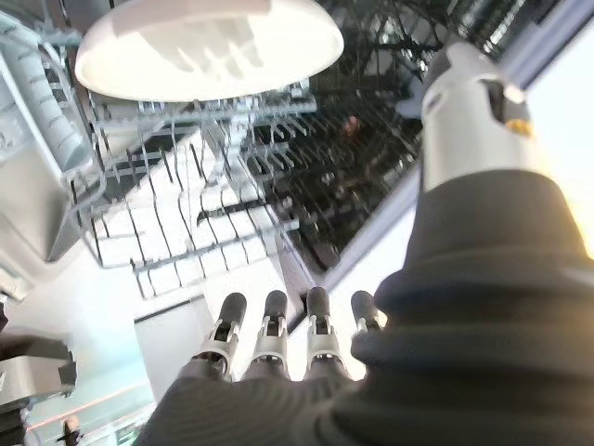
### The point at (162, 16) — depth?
about 6.2 inches

